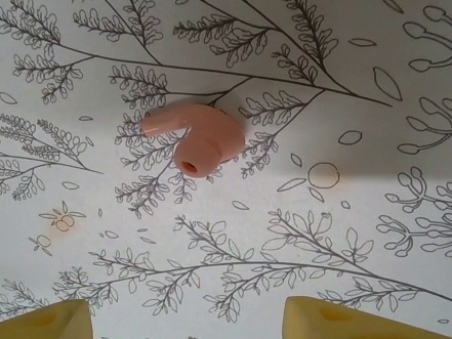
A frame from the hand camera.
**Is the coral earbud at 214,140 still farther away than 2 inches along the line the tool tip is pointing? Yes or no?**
No

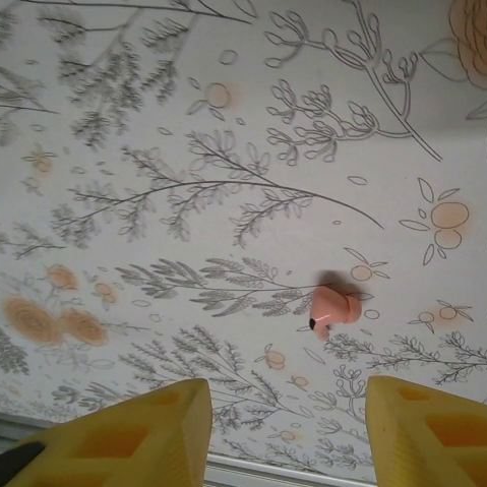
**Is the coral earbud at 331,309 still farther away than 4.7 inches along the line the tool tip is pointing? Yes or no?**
No

